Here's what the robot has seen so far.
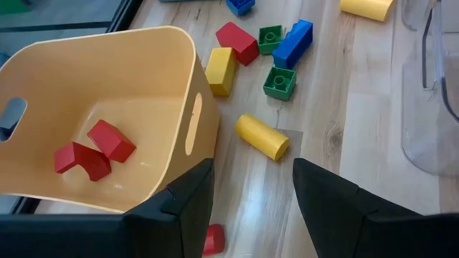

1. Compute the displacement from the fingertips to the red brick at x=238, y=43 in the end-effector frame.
0.2 cm left, 6.0 cm up, 25.0 cm forward.
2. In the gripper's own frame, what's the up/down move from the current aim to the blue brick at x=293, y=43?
5.9 cm up.
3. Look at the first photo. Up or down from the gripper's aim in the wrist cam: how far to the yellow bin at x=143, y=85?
0.3 cm up.
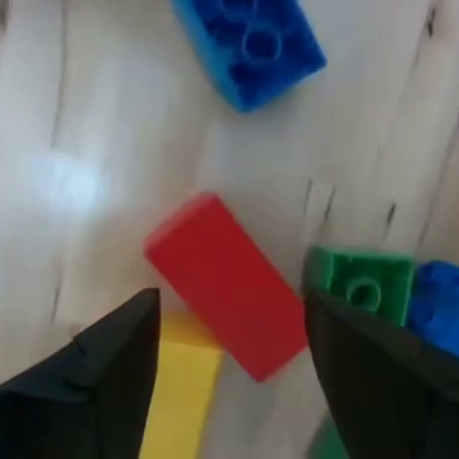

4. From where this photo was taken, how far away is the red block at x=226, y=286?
13.4 cm.
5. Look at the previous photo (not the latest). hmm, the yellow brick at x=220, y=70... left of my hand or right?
Left.
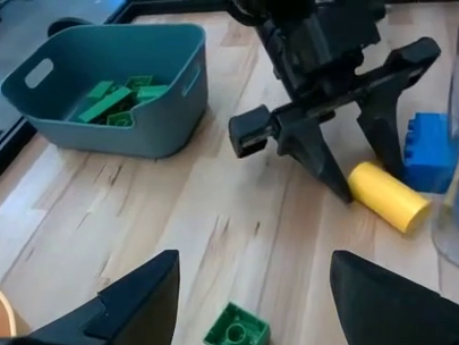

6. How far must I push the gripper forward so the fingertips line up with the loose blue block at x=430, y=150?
19.6 cm.
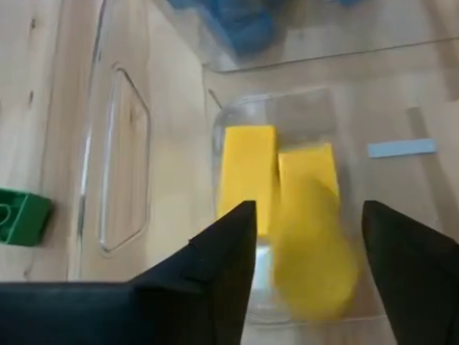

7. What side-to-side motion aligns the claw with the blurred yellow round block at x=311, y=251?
0.7 cm right.
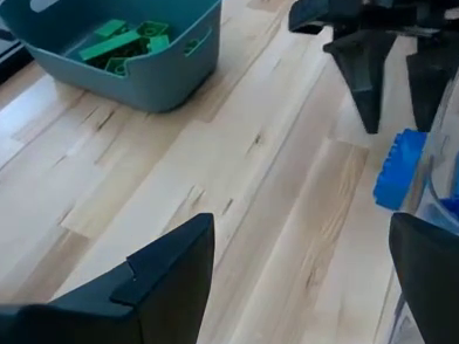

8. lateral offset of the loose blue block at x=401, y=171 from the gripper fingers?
9.7 cm right.
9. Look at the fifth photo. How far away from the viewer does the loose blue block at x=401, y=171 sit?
30.1 cm.
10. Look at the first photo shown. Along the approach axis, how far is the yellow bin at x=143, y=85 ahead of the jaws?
23.7 cm.
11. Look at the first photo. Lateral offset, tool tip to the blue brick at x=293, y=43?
6.8 cm right.
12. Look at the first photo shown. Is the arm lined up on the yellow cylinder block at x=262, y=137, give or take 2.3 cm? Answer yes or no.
No.
